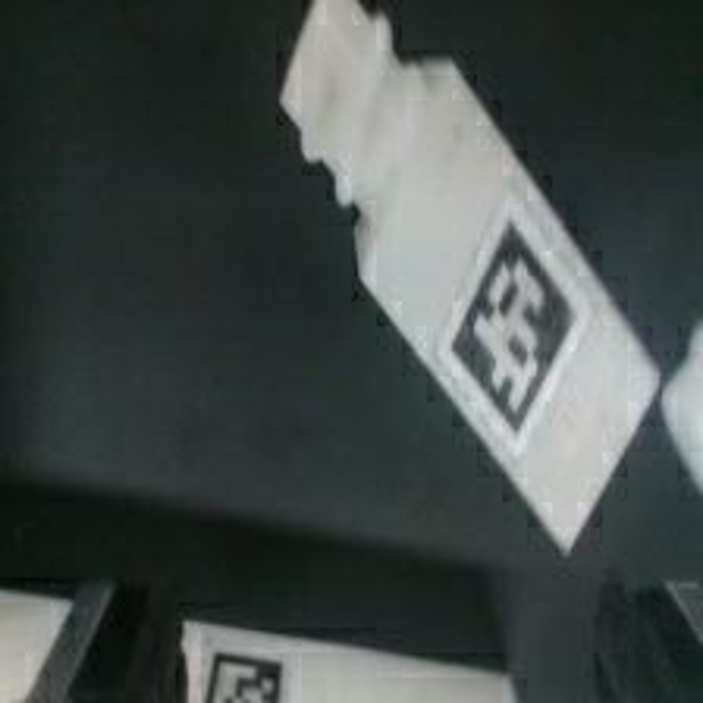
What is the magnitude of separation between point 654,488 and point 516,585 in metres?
0.045

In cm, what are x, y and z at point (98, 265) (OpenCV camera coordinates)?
(-6.8, -1.2, 13.2)

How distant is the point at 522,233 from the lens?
107mm

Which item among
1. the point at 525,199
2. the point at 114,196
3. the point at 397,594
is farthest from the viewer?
the point at 397,594

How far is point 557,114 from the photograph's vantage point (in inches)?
5.21

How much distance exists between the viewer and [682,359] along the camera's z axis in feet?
0.479

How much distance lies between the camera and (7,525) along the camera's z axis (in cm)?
14.3

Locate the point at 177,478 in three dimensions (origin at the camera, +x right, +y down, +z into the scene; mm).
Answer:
(-52, 22, 144)

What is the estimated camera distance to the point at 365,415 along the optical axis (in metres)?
0.144

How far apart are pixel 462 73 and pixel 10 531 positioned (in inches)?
5.76

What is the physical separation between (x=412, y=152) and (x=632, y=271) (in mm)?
76

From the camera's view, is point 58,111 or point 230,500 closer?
point 58,111

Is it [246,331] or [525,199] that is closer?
[525,199]

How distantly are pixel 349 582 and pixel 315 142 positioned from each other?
0.079 metres

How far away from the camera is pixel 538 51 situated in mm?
129

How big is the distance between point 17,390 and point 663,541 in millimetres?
193

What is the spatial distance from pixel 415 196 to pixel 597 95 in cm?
6.1

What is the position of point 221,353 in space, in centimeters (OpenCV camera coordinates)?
(-3.8, 0.1, 13.8)

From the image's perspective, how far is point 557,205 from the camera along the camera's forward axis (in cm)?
13.7

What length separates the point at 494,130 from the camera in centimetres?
10.5

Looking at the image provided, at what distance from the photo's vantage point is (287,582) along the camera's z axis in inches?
5.96

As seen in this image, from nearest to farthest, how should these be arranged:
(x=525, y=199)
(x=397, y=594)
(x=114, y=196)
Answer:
(x=525, y=199) → (x=114, y=196) → (x=397, y=594)

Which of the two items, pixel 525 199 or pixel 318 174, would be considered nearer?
pixel 525 199
